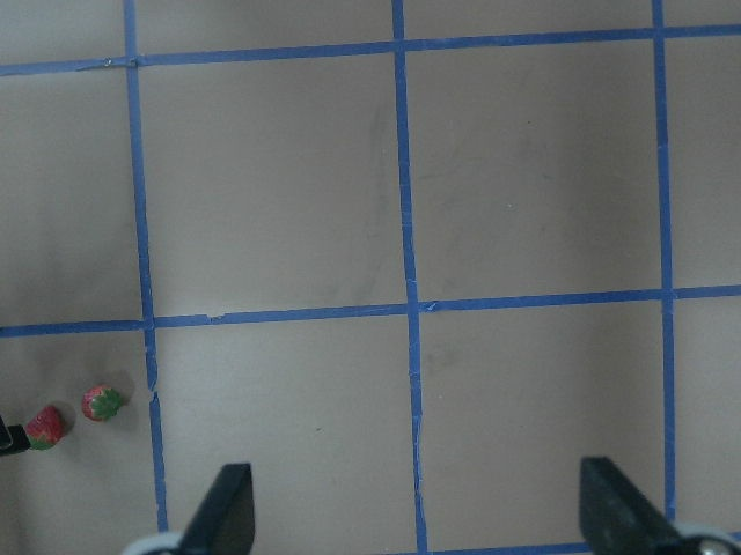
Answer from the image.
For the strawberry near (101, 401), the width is 29 millimetres.
